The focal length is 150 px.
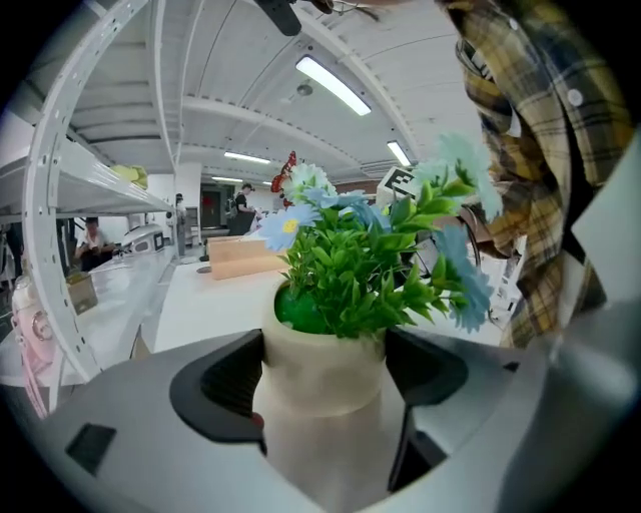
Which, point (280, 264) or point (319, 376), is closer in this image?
point (319, 376)

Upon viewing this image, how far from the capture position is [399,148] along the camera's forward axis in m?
2.52

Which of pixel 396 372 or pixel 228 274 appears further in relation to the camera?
pixel 228 274

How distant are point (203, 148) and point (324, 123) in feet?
10.53

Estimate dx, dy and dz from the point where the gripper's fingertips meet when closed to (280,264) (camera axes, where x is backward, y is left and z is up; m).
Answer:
(-0.303, 0.126, 0.032)

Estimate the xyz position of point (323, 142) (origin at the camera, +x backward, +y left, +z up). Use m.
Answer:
(-3.250, 0.007, 2.832)

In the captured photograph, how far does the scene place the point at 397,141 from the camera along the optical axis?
7.653 feet

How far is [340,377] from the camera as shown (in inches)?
3.05

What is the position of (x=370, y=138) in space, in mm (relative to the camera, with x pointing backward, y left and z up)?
(-2898, -1078, 2721)

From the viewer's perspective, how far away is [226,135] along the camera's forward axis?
8.618 feet

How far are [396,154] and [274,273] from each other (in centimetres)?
374.1

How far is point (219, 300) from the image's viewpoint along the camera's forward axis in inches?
9.03

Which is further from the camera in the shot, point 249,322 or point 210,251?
point 210,251

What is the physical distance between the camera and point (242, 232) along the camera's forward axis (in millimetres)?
1766

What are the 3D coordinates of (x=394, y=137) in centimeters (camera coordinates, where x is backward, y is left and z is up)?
(-264.5, -155.3, 261.2)

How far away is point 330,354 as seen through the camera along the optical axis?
3.02 inches

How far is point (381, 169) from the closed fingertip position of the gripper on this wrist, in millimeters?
5249

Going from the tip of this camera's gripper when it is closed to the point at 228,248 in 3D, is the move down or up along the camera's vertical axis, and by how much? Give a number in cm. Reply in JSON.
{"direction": "up", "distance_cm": 7.0}

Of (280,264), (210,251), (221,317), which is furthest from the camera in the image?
(280,264)

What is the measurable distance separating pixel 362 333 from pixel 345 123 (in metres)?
3.64

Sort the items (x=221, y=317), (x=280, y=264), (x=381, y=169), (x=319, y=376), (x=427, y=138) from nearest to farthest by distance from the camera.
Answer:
(x=319, y=376), (x=221, y=317), (x=280, y=264), (x=427, y=138), (x=381, y=169)

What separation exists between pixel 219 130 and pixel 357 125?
9.742ft

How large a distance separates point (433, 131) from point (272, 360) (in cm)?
389.8

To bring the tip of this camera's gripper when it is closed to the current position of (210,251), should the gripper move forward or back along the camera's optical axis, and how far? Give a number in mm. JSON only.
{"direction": "forward", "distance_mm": 170}

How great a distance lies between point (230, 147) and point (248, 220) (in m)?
3.32

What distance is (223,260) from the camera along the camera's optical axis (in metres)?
0.30

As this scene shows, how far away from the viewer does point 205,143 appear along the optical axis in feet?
9.13
